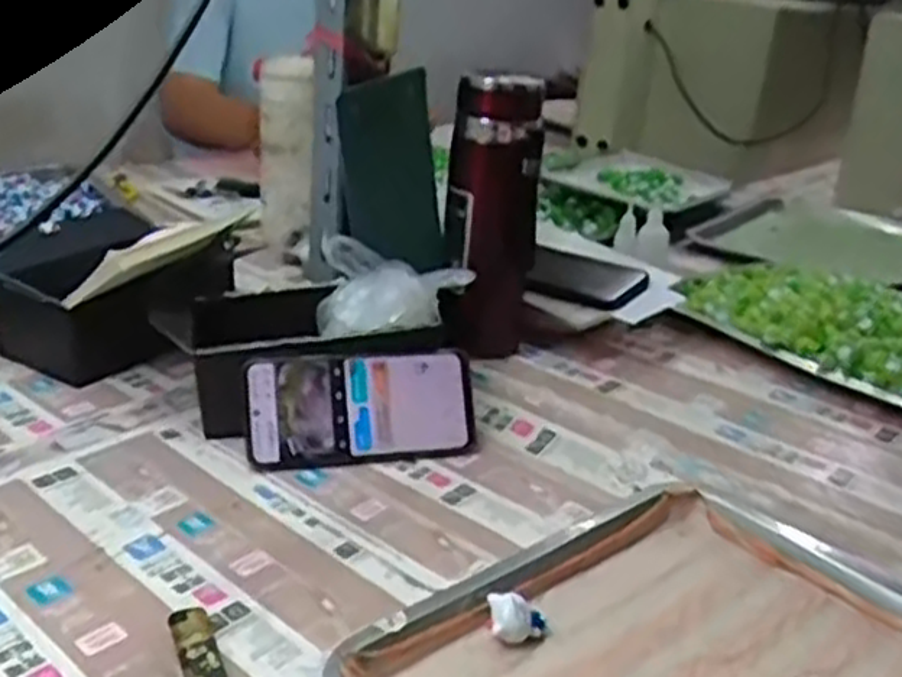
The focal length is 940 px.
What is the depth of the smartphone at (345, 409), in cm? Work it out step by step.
Edge pixels: (245, 415), (473, 402)
Physical span parallel to the image plane ≈ 16.9 cm
Apparent span = √((473 − 245)² + (415 − 402)²) = 228 px
Depth = focal length × physical span / apparent span = 940 × 16.9 / 228 = 69.7 cm
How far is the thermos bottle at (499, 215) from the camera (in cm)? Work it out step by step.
Edge pixels: (503, 72), (480, 357)
Physical span parallel to the image plane ≈ 24.0 cm
Apparent span = √((503 − 480)² + (357 − 72)²) = 286 px
Depth = focal length × physical span / apparent span = 940 × 24.0 / 286 = 78.9 cm
